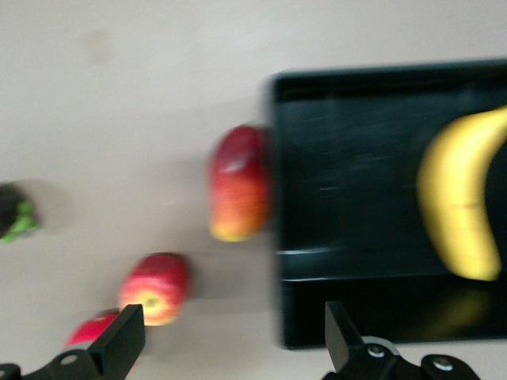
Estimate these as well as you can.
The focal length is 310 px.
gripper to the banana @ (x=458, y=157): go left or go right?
Right, no doubt.
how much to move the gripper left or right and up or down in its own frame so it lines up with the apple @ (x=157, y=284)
The gripper should go 9.1 centimetres left and 4.4 centimetres down.
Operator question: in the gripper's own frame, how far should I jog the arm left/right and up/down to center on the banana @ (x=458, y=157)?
Shift 20.6 centimetres right and 8.5 centimetres up.
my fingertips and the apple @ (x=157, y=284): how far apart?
I estimate 17.7 centimetres.
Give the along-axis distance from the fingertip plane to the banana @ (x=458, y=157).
About 13.9 centimetres along the axis.
